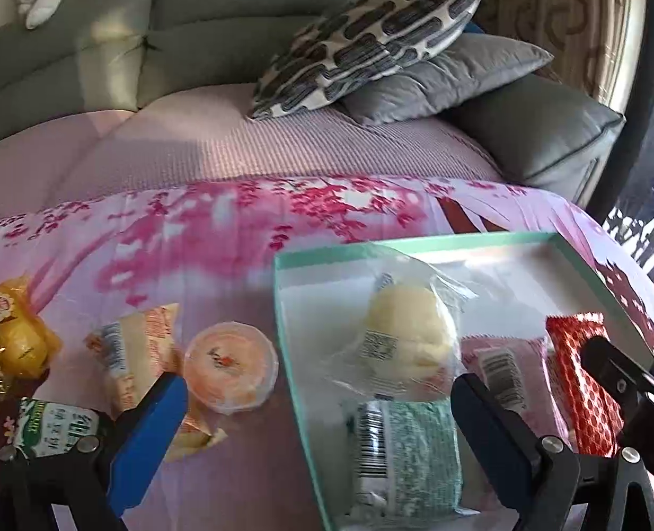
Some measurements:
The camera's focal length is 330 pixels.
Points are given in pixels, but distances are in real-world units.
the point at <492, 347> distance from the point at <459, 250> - 4.2 in
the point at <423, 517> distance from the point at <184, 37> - 40.2 in
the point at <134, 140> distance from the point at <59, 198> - 5.7 in
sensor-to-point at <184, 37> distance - 26.3 in
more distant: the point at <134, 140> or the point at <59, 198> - the point at <134, 140>
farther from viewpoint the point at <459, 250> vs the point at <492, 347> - the point at <459, 250>
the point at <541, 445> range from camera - 2.4 in
